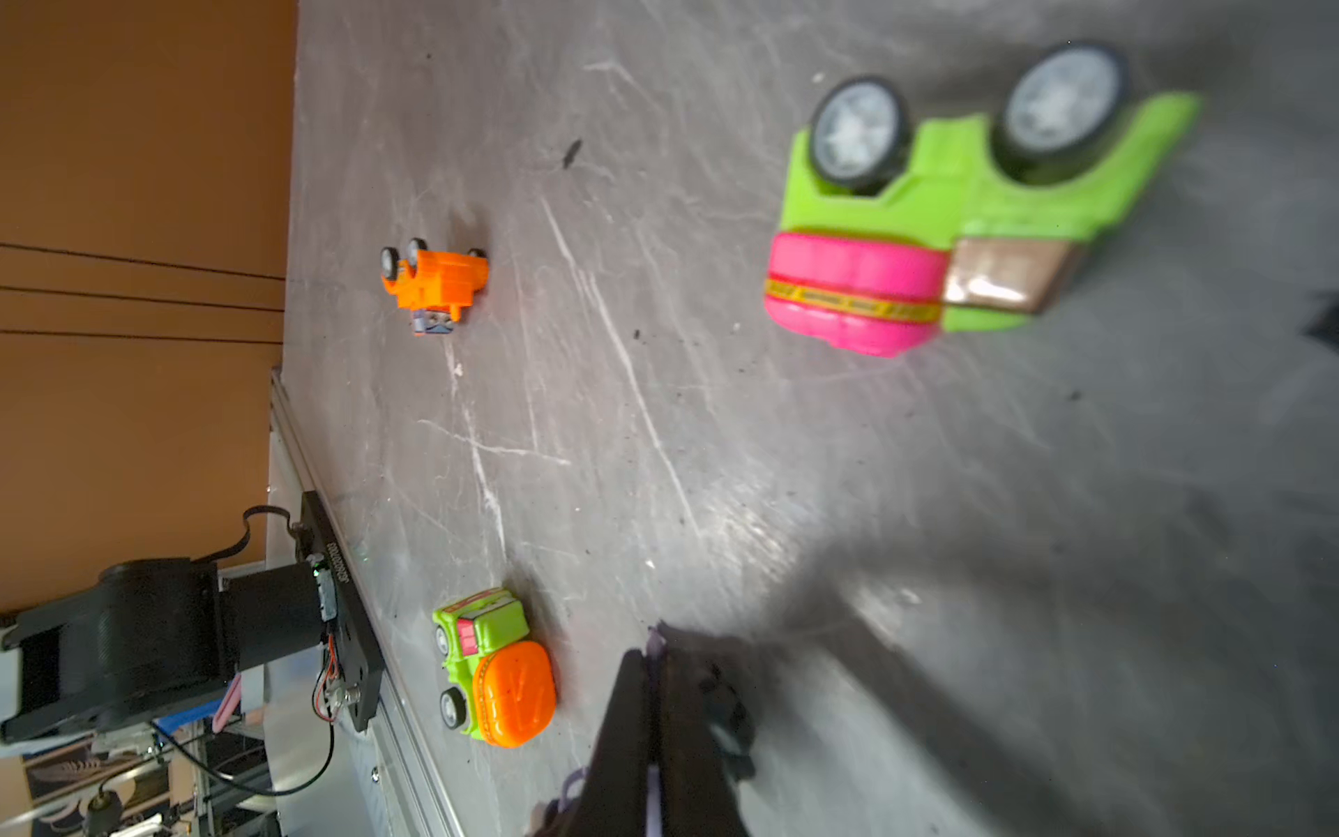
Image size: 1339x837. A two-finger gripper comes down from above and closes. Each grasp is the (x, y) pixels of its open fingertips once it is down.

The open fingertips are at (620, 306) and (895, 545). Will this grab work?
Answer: No

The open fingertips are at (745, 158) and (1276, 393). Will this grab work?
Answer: Yes

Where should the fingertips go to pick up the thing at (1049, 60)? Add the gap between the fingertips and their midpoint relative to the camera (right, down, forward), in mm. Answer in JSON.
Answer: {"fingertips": [[914, 427], [982, 56]], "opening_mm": 56, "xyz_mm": [49, -24, 79]}

